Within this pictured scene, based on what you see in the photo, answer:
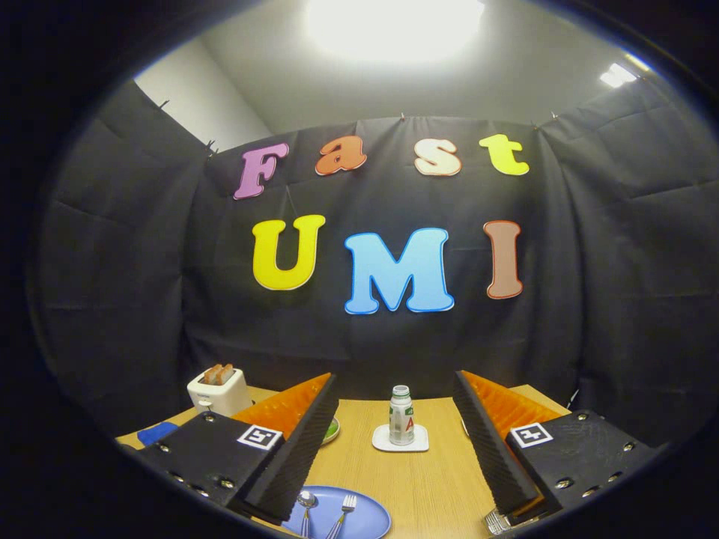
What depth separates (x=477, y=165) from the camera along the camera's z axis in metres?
0.757

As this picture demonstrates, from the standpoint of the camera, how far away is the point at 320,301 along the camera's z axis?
0.822 meters

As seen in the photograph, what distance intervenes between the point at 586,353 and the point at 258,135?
2.566m

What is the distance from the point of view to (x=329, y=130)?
36.33 inches

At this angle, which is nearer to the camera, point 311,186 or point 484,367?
point 484,367

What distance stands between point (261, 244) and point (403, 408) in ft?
2.611

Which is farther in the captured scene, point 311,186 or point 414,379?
point 311,186

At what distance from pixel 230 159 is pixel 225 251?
58.0 centimetres

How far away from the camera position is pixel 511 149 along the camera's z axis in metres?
0.721

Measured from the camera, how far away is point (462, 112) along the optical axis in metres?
1.333

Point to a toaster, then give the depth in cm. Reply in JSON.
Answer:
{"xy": [217, 389], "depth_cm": 46.1}

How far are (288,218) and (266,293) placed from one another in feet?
1.083

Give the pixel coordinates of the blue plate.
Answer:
(371, 520)

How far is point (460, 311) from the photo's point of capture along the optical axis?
0.724m

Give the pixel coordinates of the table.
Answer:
(431, 479)

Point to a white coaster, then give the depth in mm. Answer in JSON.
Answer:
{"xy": [401, 448], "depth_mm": 424}

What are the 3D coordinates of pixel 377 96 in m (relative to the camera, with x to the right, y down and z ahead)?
(0.058, -1.422, 1.326)

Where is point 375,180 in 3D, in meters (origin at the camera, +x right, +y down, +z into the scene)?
(0.048, -0.369, 0.837)

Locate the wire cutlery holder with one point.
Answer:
(498, 522)

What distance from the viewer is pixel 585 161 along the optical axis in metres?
0.502

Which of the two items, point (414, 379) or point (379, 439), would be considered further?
point (414, 379)

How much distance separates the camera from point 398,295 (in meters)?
0.770
